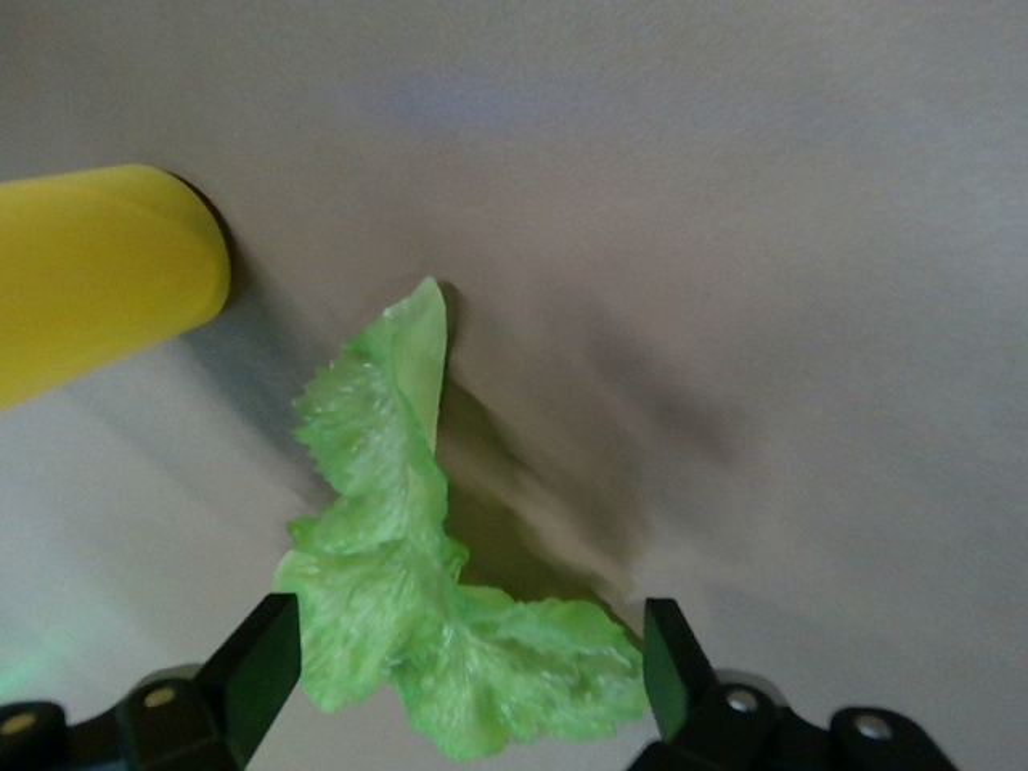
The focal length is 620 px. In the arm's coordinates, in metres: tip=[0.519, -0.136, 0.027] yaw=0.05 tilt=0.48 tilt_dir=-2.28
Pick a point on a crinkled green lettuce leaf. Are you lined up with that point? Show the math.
Crinkled green lettuce leaf: at (490, 670)
Spot straight below the gripper: (482, 602)
Error right in the image: about -0.004 m
Error up in the image: about -0.041 m
Image right, in the arm's axes = (cos(yaw), sin(yaw)) = (cos(0.05), sin(0.05)) = (0.999, 0.050)
Image up, in the arm's axes = (-sin(yaw), cos(yaw)) = (-0.050, 0.999)
Move = error right * image right + error up * image up = -0.004 * (0.999, 0.050) + (-0.041) * (-0.050, 0.999) = (-0.002, -0.041) m
Target = tip + move = (0.519, -0.136) + (-0.002, -0.041) = (0.517, -0.177) m
Distance to move = sqrt((-0.002)^2 + (-0.041)^2) = 0.041 m
Lined up (within 0.02 m)? 0.041 >= 0.02, so no
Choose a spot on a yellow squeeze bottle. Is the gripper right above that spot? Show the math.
Yellow squeeze bottle: at (113, 252)
Spot straight below the gripper: (482, 602)
Error right in the image: about -0.088 m
Error up in the image: about 0.091 m
Image right, in the arm's axes = (cos(yaw), sin(yaw)) = (cos(0.05), sin(0.05)) = (0.999, 0.050)
Image up, in the arm's axes = (-sin(yaw), cos(yaw)) = (-0.050, 0.999)
Move = error right * image right + error up * image up = -0.088 * (0.999, 0.050) + 0.091 * (-0.050, 0.999) = (-0.092, 0.087) m
Target = tip + move = (0.519, -0.136) + (-0.092, 0.087) = (0.427, -0.049) m
Distance to move = sqrt((-0.092)^2 + 0.087^2) = 0.127 m
Lined up (within 0.02 m)? 0.127 >= 0.02, so no
